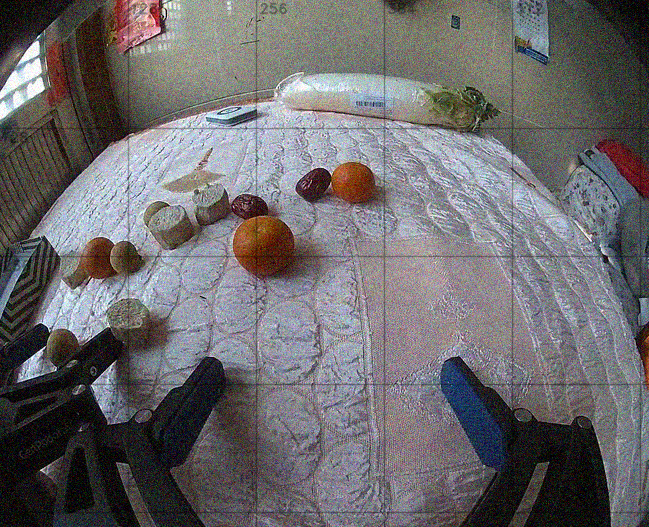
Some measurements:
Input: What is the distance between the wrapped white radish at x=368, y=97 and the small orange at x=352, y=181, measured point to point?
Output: Approx. 0.221 metres.
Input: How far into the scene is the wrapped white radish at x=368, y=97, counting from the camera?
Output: Approx. 0.300 metres.
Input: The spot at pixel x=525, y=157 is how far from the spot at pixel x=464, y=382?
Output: Approx. 1.066 metres.
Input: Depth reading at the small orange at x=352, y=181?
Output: Approx. 0.173 metres.
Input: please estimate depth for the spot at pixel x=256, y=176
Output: Approx. 0.222 metres.
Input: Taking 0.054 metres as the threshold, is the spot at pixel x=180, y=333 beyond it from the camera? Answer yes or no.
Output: Yes.
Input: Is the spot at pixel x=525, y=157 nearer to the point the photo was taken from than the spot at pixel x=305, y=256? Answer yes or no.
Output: No.
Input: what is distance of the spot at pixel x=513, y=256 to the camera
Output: Approx. 0.150 metres.
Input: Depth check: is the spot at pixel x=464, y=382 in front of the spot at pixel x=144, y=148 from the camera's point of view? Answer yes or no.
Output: Yes.
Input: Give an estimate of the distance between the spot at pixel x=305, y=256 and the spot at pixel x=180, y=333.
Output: Approx. 0.085 metres.
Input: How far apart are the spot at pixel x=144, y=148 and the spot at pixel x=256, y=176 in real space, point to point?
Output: Approx. 0.307 metres.
